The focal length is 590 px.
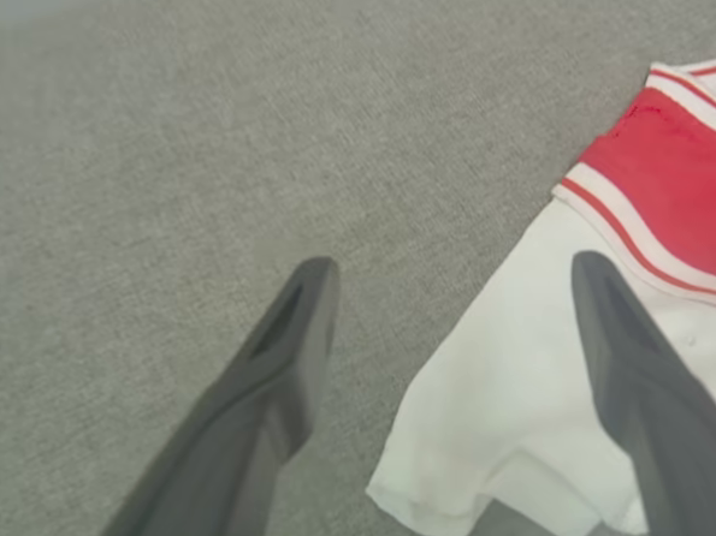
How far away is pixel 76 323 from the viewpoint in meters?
0.22

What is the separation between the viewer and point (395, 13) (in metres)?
0.27

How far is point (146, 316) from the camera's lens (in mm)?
218

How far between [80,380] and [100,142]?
0.10 metres

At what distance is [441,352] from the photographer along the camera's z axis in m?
0.20

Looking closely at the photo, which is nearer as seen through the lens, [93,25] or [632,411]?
[632,411]

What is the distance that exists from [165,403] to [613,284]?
0.16 metres

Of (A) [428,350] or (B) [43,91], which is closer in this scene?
(A) [428,350]

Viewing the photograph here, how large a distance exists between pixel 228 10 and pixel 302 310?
0.766 feet

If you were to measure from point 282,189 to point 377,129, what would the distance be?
1.80 inches

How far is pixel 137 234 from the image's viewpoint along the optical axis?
0.759ft

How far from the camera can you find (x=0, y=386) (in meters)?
0.21

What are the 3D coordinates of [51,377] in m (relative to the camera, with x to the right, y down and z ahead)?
(-0.096, 0.035, 0.212)

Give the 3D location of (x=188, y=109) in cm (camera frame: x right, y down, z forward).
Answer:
(-6.8, -6.5, 25.6)

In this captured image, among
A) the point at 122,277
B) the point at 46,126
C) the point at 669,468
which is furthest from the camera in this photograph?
the point at 46,126

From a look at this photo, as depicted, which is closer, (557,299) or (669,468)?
(669,468)

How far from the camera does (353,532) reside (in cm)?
18.5

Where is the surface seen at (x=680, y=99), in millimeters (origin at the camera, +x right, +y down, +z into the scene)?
(135, -72, 225)

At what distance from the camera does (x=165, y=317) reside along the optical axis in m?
0.22

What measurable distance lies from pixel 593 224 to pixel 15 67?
0.25 m

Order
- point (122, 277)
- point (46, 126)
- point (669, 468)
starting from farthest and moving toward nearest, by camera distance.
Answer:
point (46, 126)
point (122, 277)
point (669, 468)

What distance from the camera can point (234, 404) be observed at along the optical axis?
0.08 meters

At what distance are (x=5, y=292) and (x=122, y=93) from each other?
92 millimetres
